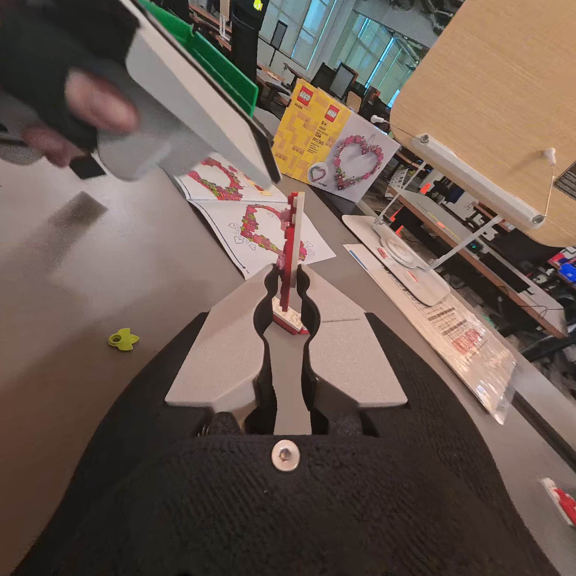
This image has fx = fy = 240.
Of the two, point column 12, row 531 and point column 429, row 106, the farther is point column 429, row 106.
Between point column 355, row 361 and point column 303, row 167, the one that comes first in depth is point column 355, row 361.
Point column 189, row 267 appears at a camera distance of 21 centimeters.
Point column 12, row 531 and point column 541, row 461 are 43 centimeters apart.
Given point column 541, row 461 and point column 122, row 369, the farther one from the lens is point column 541, row 461.
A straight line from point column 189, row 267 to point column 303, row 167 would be 35 centimeters long.
